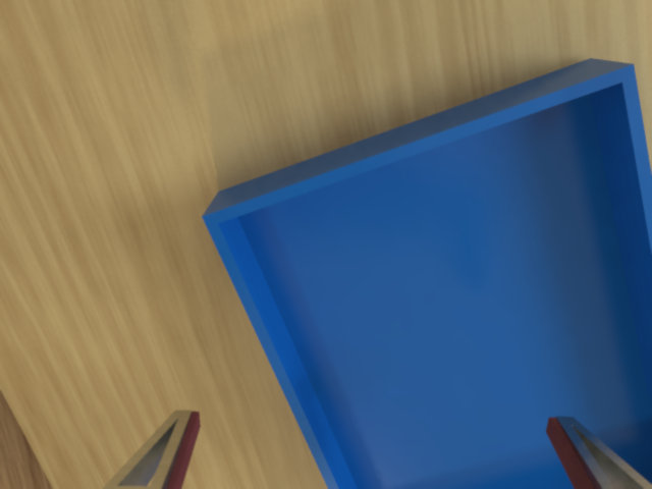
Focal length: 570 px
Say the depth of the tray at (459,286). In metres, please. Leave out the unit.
0.152
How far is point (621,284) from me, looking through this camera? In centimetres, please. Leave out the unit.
15.1
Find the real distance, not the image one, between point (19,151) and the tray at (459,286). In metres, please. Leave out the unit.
0.118
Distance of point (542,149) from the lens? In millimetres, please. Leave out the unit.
138
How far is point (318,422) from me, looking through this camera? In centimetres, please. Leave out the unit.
15.7
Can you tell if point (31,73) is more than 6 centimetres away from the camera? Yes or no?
Yes
